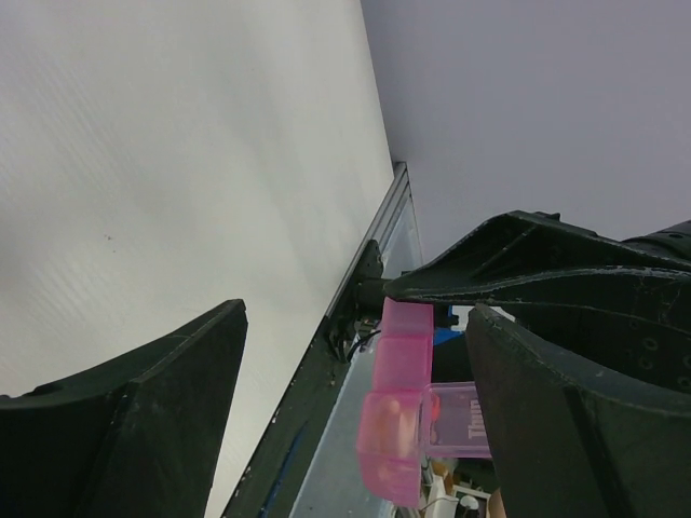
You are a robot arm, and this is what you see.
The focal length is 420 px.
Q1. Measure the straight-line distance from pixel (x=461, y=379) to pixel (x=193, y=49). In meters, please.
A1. 0.305 metres

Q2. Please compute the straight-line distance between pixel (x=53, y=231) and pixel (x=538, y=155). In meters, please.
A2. 0.700 metres

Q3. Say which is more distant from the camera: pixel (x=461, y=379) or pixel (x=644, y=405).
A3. pixel (x=461, y=379)

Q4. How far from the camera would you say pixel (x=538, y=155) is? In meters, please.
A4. 0.713 metres

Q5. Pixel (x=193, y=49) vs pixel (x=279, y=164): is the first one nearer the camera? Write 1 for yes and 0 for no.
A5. 1

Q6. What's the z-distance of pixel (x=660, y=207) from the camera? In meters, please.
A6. 0.704 metres

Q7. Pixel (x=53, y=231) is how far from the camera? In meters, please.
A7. 0.237 metres

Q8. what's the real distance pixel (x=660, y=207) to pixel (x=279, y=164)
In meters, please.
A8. 0.654 metres

